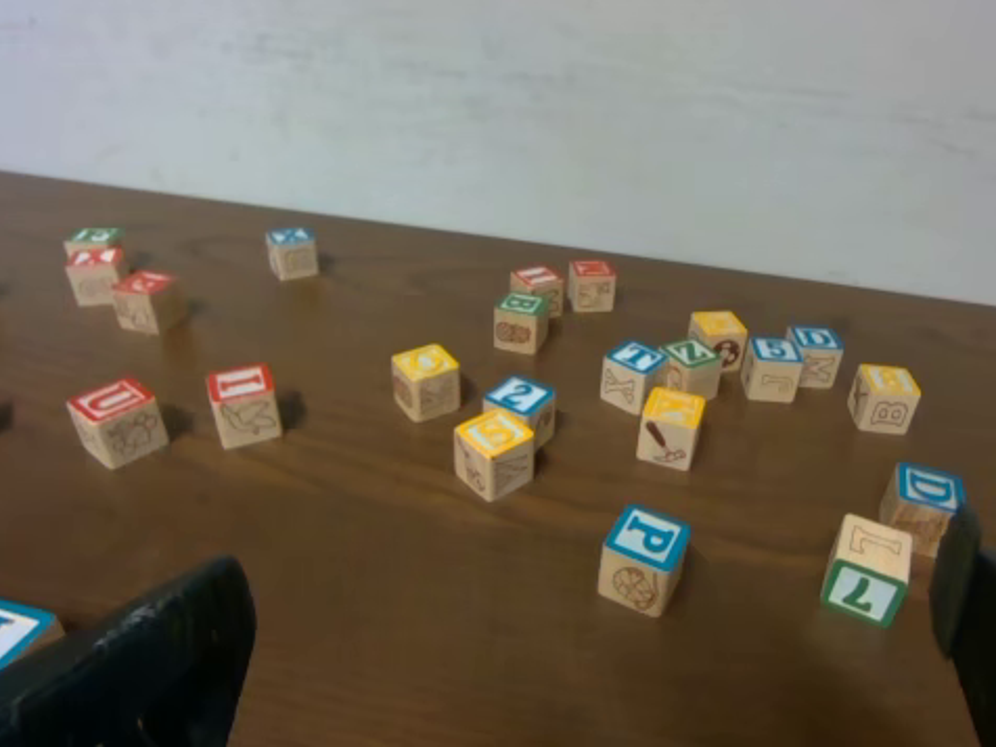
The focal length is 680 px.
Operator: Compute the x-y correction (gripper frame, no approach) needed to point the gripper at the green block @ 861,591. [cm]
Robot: It's 11.6cm to the right and 13.5cm down.
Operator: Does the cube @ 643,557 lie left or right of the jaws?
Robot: Right, I think.
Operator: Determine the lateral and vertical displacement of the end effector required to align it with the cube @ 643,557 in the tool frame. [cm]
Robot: Shift 2.2cm to the right and 11.4cm down.
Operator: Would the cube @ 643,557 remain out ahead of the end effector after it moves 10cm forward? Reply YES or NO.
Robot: YES.
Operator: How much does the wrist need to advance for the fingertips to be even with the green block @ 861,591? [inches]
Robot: 6.0in ahead.
